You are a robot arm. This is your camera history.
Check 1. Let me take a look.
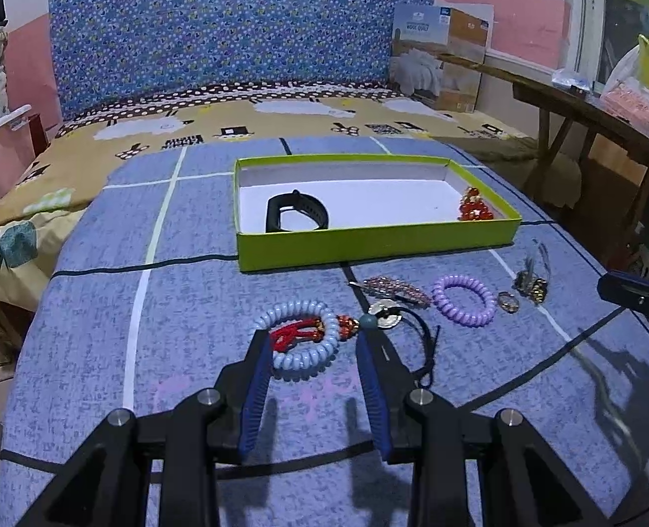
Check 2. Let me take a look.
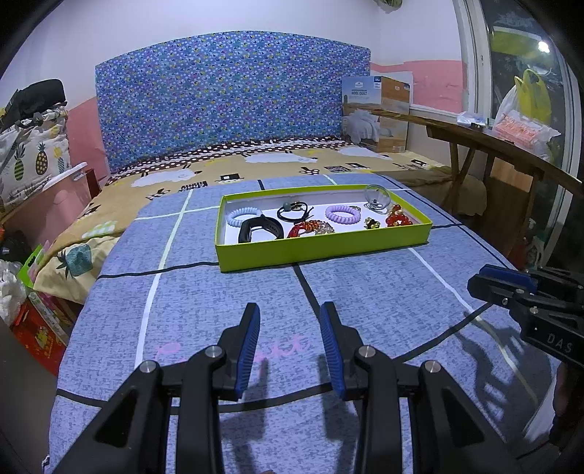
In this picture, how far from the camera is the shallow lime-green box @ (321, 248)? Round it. approximately 9 inches
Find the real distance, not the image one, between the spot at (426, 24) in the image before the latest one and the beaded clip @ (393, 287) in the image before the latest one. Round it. approximately 57 inches
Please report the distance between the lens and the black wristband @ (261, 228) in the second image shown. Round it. approximately 12 inches
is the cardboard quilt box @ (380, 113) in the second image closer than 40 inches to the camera yep
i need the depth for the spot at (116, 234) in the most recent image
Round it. approximately 18 inches
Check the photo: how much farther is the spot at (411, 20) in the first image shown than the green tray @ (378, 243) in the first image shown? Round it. approximately 34 inches
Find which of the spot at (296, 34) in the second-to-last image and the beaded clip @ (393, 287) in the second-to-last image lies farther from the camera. the spot at (296, 34) in the second-to-last image
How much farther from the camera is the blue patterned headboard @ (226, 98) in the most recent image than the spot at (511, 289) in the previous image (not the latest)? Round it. 36 inches
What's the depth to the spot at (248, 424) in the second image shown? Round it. approximately 4 inches
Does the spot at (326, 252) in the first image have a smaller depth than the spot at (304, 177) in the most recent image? yep
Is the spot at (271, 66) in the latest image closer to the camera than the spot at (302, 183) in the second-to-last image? nope
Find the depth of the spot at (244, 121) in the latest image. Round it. approximately 50 inches
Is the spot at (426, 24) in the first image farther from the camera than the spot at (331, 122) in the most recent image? nope
